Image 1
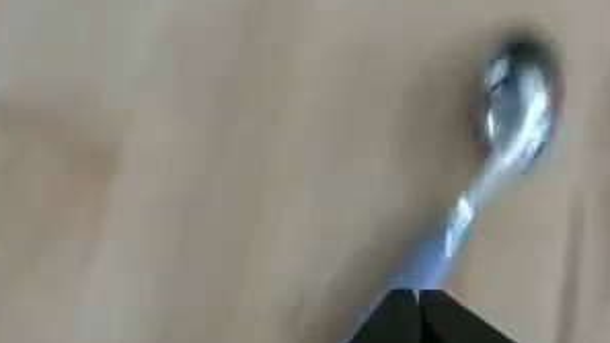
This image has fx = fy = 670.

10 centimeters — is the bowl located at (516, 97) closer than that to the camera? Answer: no
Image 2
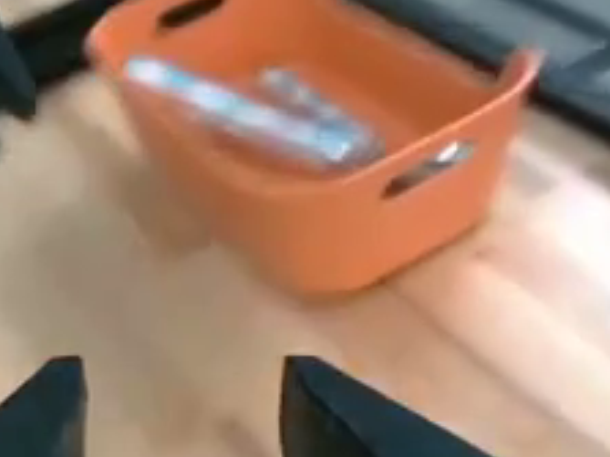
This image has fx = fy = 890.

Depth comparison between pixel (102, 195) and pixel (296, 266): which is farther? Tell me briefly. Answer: Seen from the camera, of pixel (102, 195) and pixel (296, 266) the further one is pixel (102, 195).
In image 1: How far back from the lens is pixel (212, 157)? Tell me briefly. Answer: Along the camera's viewing axis, pixel (212, 157) is 17.8 centimeters out.
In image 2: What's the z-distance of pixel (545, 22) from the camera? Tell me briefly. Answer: From where the picture was taken, pixel (545, 22) is about 213.4 centimeters away.
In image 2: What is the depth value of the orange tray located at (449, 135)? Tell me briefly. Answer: Along the camera's viewing axis, the orange tray located at (449, 135) is 37.0 centimeters out.
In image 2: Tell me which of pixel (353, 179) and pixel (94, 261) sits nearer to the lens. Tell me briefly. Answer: Looking at pixel (353, 179) and pixel (94, 261), the camera sits closer to pixel (353, 179).
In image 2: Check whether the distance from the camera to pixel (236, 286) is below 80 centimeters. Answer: yes
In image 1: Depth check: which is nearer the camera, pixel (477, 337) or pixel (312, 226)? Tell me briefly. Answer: Of pixel (477, 337) and pixel (312, 226), the camera is closer to pixel (477, 337).
